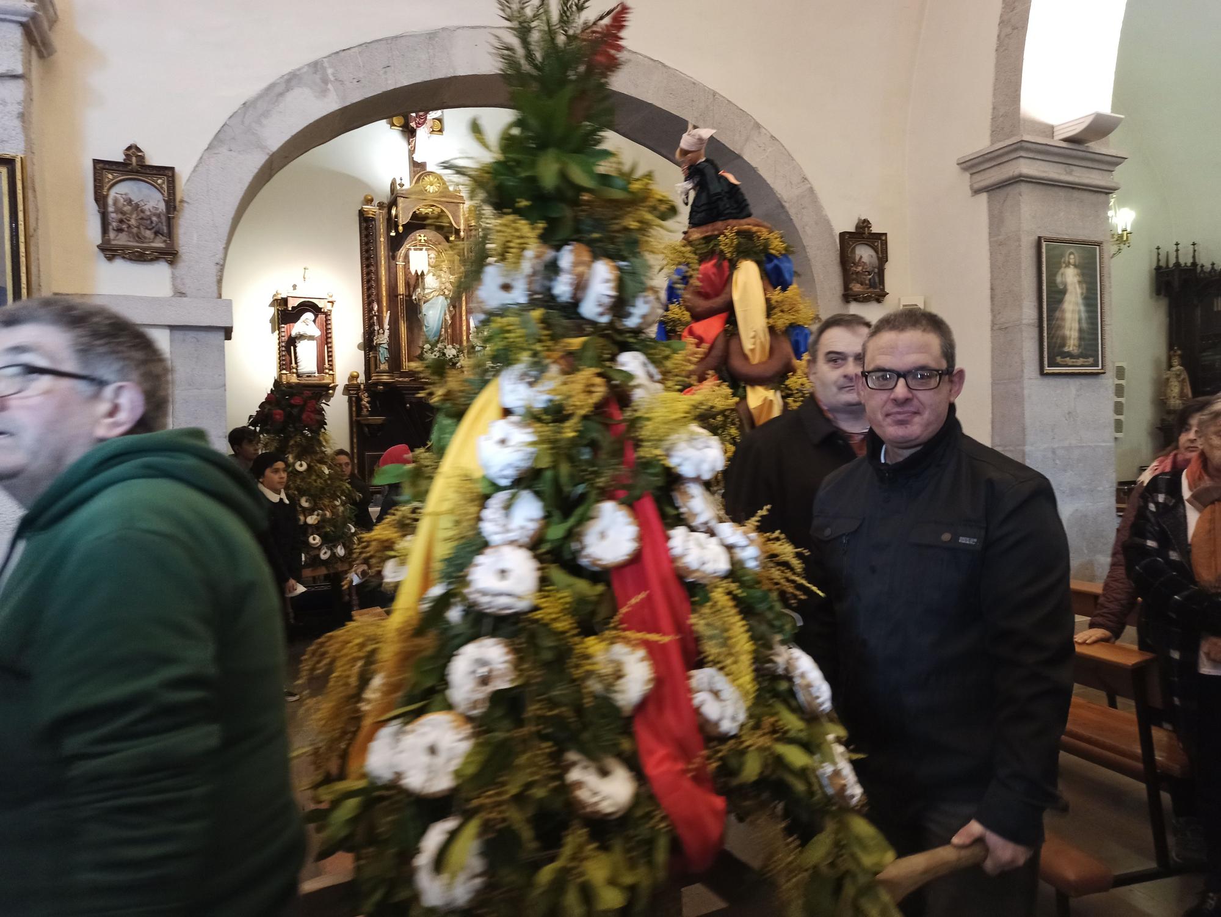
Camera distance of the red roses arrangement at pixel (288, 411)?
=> 4514 millimeters
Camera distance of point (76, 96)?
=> 3178 millimeters
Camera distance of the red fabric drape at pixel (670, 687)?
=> 1434 millimeters
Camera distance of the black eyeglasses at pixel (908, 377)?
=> 1740 millimeters
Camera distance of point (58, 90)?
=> 3157 millimeters
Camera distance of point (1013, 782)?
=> 1604 millimeters
